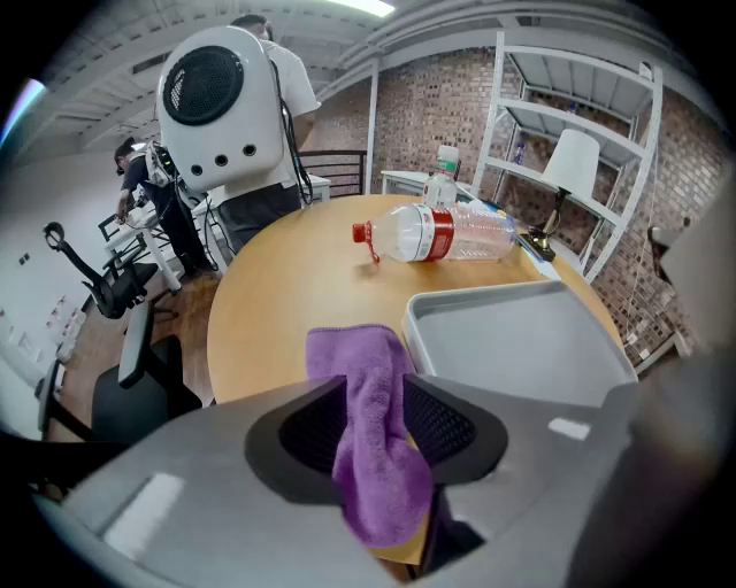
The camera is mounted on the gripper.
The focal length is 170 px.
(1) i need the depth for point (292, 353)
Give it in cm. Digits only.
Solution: 17.1
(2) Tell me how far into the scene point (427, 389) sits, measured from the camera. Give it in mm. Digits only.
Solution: 72
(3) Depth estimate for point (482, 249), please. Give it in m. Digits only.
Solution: 0.314
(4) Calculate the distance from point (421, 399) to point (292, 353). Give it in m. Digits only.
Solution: 0.145
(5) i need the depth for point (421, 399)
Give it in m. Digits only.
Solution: 0.075
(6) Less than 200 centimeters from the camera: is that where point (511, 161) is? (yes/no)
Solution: Yes
